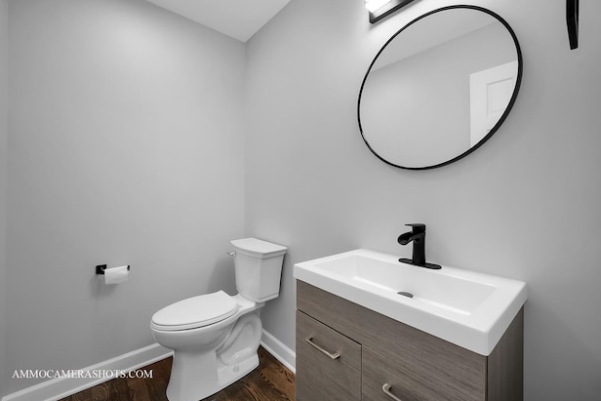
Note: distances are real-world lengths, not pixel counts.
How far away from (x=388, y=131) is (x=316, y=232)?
73 centimetres

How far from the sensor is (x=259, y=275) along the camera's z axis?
5.66ft

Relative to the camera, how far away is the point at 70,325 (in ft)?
5.06

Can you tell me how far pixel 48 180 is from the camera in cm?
147

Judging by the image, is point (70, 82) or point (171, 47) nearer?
point (70, 82)

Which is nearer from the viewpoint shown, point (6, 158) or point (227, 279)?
point (6, 158)

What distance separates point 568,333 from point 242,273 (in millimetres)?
1634

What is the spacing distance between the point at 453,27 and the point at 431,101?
0.28m

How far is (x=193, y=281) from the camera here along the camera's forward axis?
201 centimetres

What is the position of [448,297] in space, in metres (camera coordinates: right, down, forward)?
(0.54, 0.36, 0.94)

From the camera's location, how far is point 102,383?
1.60 m

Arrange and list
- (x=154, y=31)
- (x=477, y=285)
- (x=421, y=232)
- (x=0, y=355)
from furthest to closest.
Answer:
(x=154, y=31) > (x=0, y=355) > (x=421, y=232) > (x=477, y=285)

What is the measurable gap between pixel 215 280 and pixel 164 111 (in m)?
1.37

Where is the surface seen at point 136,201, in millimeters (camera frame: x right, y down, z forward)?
(-1138, 8, 1762)

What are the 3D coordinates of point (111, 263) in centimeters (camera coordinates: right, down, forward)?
(-124, 42, 167)

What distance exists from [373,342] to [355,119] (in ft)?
3.45

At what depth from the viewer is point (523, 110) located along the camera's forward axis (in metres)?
0.86

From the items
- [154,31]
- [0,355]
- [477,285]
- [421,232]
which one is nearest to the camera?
[477,285]

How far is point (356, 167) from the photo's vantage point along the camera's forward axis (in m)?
1.37

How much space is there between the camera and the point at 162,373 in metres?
1.70

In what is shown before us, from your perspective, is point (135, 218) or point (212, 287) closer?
point (135, 218)

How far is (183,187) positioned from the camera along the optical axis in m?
1.96

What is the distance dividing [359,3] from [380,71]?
430mm
